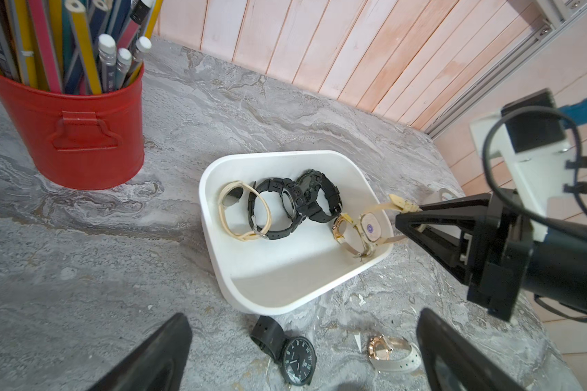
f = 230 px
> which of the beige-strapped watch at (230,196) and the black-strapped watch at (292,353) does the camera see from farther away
The beige-strapped watch
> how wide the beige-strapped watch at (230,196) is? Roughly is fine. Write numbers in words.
Six centimetres
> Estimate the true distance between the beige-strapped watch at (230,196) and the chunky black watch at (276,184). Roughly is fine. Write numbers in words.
Six centimetres
